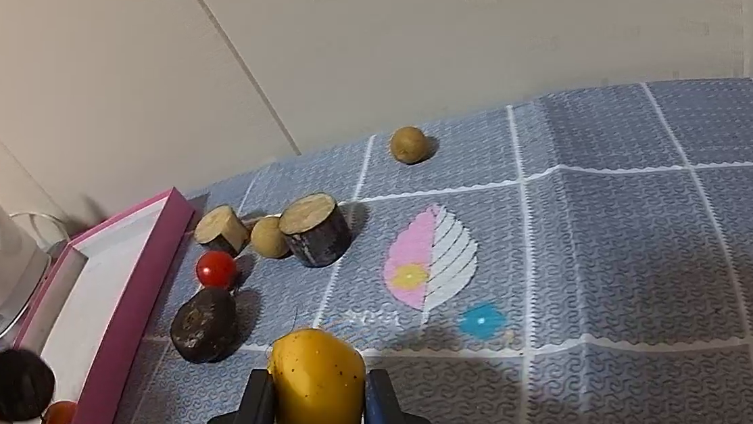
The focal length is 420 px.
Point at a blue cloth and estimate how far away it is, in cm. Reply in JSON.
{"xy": [631, 407], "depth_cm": 11.2}
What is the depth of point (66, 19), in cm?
28.1
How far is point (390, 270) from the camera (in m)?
0.21
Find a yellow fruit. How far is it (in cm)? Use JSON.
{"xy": [318, 397], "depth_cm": 10.8}
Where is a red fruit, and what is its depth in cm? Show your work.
Pixel: (217, 270)
Edges: (195, 267), (238, 272)
Apparent size = √((238 - 195)² + (272 - 267)²) = 43 px
Actual size ≈ 2.8 cm
Depth = focal length · actual size / apparent size = 420 · 2.8 / 43 = 27.3 cm
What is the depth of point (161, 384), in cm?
23.8
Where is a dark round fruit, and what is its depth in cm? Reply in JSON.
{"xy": [205, 326], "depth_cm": 21.8}
